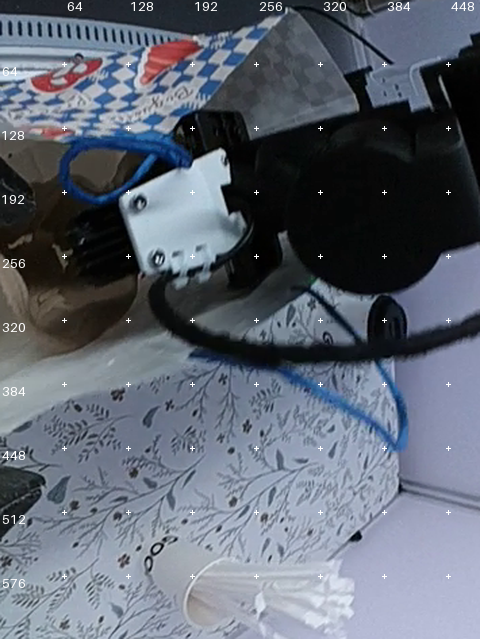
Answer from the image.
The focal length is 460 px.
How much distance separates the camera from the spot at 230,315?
approx. 9.5 inches
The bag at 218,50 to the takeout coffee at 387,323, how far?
approx. 17.7 inches
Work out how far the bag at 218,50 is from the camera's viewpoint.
approx. 9.9 inches
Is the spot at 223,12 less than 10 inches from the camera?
no
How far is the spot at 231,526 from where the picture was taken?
approx. 23.0 inches
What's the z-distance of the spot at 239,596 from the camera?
approx. 14.4 inches
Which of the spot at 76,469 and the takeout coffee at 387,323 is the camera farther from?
the takeout coffee at 387,323
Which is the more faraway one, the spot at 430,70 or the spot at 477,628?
the spot at 477,628
